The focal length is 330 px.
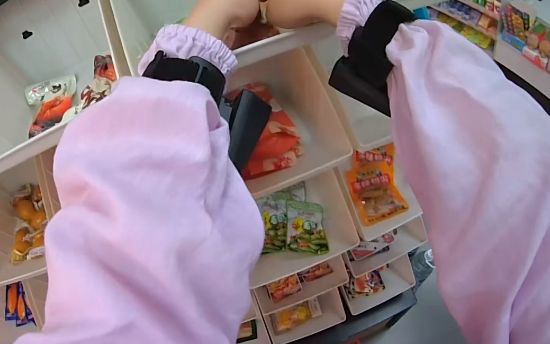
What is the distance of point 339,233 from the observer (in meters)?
0.601

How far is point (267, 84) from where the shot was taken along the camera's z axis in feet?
2.004

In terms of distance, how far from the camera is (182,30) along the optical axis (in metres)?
0.200

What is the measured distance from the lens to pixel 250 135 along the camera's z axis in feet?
0.791

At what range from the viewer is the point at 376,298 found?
935 mm

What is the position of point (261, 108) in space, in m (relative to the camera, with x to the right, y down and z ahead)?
(-0.009, -0.049, 0.247)

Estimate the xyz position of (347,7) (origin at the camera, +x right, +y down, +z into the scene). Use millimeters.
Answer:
(54, -108, 196)

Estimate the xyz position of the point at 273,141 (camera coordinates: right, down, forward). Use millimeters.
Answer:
(-2, -46, 489)

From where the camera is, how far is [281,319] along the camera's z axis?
90.8 centimetres

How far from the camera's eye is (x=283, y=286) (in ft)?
2.509

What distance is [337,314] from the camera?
2.925 ft

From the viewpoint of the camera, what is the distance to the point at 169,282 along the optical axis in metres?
0.125
